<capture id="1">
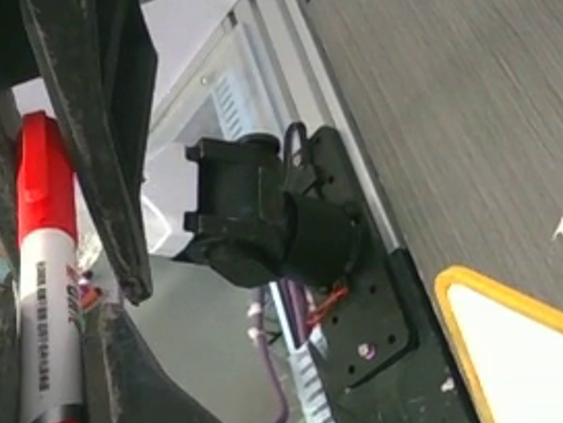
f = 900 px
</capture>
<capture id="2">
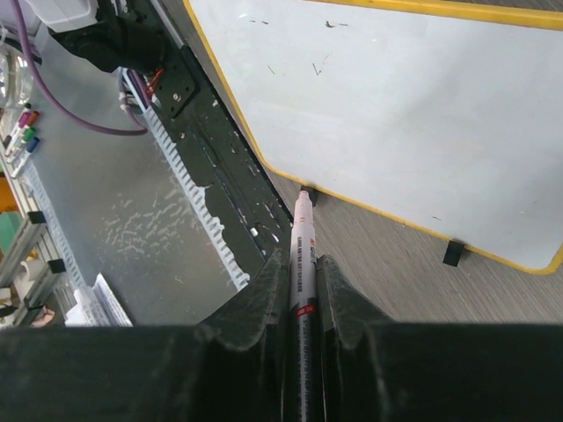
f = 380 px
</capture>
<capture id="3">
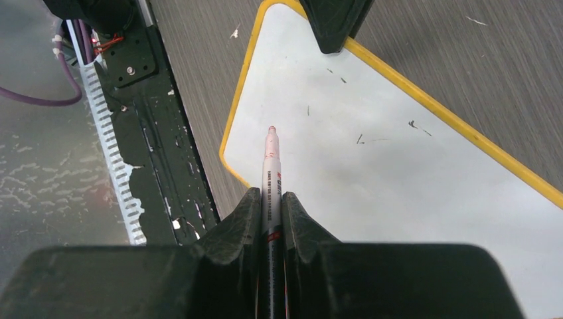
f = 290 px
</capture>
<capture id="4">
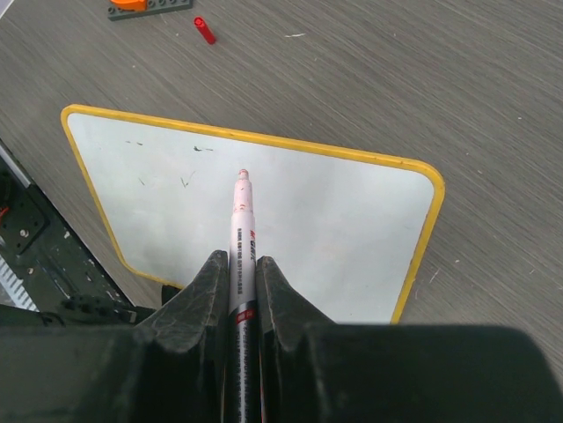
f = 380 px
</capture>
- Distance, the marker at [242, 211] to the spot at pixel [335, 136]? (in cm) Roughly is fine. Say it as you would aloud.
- Thirty centimetres.
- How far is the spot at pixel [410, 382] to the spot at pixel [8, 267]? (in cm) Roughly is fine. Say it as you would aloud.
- Sixty-two centimetres.
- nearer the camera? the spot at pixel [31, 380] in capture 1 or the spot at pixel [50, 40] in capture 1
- The spot at pixel [31, 380] in capture 1.
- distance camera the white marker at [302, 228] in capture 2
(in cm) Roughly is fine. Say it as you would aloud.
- Fifteen centimetres.
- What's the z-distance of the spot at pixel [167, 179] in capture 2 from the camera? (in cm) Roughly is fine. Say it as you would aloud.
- Fifty-eight centimetres.
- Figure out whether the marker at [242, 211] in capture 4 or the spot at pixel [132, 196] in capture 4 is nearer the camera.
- The marker at [242, 211] in capture 4.
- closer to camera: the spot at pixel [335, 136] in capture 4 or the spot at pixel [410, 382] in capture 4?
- The spot at pixel [410, 382] in capture 4.
